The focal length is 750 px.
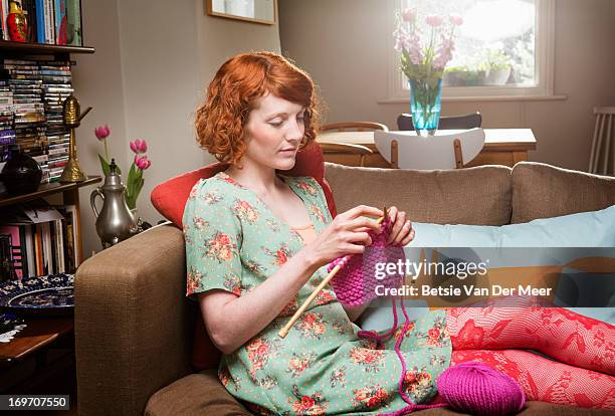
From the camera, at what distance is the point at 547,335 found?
4.92 ft

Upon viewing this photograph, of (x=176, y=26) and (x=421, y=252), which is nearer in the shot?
(x=421, y=252)

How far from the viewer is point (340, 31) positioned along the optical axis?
5.46 m

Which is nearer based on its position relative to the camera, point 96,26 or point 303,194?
point 303,194

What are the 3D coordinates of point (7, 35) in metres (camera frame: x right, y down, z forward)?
(-0.94, -0.54, 2.35)

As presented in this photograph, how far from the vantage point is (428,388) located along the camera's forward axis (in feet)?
4.62

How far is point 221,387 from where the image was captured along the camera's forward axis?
4.85ft

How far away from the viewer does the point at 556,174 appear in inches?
75.2

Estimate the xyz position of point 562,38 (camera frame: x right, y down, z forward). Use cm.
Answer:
(175, -117, 518)

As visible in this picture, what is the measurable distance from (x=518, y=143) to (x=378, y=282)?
203 centimetres

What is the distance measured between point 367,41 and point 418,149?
2.44m

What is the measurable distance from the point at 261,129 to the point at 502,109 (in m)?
4.07

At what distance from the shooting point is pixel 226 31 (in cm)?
389

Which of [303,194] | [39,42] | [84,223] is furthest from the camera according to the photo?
[84,223]

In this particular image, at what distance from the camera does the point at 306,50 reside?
5.52 m

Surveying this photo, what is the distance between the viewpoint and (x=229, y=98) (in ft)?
4.95

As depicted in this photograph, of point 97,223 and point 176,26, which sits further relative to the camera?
point 176,26

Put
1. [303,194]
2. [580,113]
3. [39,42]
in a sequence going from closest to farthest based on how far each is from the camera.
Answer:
[303,194], [39,42], [580,113]

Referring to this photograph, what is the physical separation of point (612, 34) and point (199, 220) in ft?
14.8

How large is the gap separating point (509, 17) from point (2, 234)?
401 centimetres

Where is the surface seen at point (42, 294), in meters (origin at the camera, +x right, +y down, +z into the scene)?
(-0.76, 0.25, 2.15)

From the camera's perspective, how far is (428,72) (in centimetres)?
348

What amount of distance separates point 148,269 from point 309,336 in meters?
0.33
